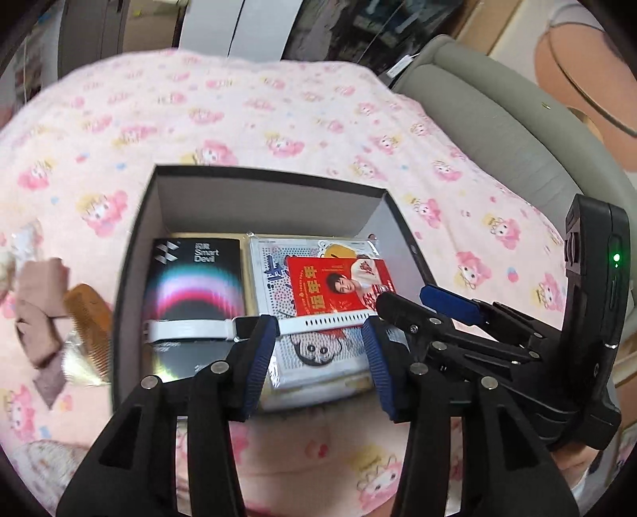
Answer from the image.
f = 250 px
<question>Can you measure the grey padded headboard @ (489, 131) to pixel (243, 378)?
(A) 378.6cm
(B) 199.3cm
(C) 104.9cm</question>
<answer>(C)</answer>
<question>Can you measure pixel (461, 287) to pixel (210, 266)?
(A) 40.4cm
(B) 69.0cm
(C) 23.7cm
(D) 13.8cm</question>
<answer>(A)</answer>
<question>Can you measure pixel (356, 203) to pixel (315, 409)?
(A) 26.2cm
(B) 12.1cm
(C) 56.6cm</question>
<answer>(A)</answer>
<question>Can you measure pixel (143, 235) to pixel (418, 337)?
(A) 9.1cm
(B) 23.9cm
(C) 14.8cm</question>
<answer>(B)</answer>
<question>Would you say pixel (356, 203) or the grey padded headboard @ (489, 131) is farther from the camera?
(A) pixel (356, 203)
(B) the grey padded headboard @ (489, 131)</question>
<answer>(B)</answer>
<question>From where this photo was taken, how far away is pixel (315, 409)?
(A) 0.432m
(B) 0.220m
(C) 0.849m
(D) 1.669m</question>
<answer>(B)</answer>
